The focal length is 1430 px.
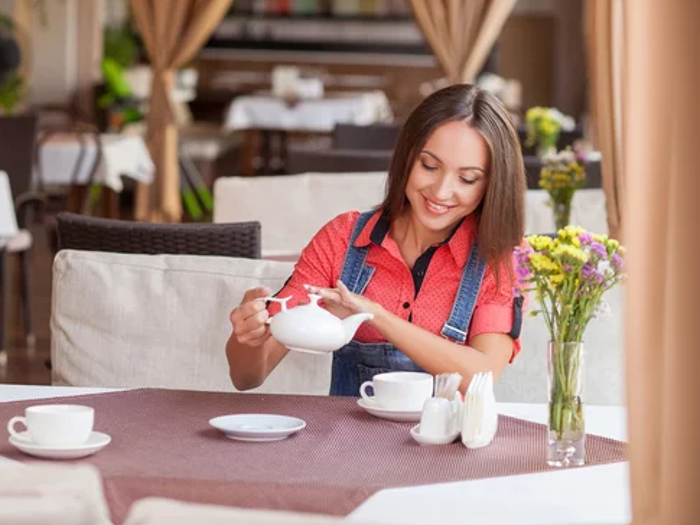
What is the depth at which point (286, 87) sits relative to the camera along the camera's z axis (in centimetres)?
1234

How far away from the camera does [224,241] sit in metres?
3.22

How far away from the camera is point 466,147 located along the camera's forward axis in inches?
100

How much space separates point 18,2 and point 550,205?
922 centimetres

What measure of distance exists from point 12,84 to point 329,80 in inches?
206

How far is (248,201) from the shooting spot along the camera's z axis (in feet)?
16.3

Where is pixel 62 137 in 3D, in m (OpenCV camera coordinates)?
(-1.61, -0.70, 8.00)

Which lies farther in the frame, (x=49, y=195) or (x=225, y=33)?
(x=225, y=33)

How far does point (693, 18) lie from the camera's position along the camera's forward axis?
1125 mm

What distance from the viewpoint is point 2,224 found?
572 centimetres

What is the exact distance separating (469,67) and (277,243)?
4512mm

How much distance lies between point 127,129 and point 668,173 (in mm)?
11753

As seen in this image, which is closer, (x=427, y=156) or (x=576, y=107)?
(x=427, y=156)

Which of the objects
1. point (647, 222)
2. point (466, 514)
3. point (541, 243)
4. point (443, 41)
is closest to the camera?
point (647, 222)

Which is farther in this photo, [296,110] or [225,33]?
[225,33]

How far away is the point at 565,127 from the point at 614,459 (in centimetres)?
593

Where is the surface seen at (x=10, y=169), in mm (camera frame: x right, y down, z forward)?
(-1582, -434, 6640)

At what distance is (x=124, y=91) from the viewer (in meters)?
13.3

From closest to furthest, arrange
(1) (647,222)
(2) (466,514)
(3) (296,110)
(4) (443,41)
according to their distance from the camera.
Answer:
(1) (647,222) < (2) (466,514) < (4) (443,41) < (3) (296,110)

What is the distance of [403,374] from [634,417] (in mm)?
1128

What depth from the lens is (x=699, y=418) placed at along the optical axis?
1.17 metres

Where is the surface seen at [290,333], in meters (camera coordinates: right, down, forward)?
(-0.09, 0.11, 2.19)

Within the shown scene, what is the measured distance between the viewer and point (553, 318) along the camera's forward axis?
2.11 meters
